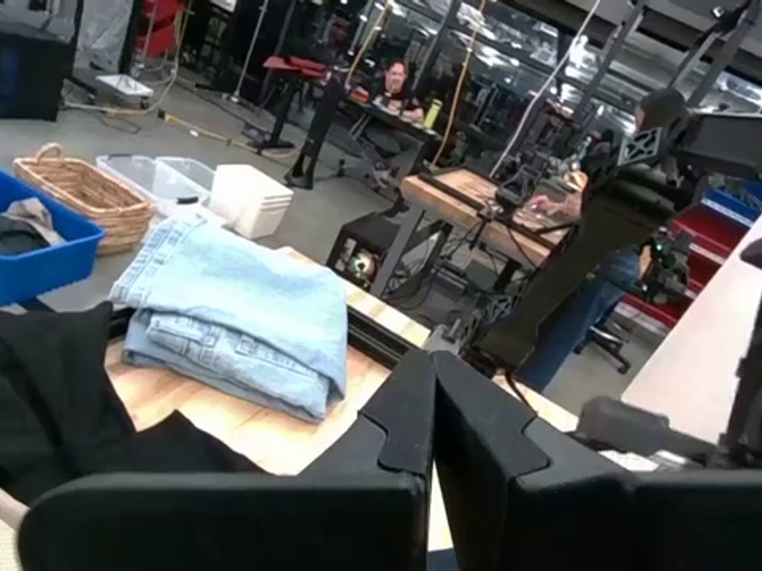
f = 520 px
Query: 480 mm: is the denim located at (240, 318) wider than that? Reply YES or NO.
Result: NO
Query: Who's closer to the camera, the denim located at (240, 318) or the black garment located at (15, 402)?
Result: black garment
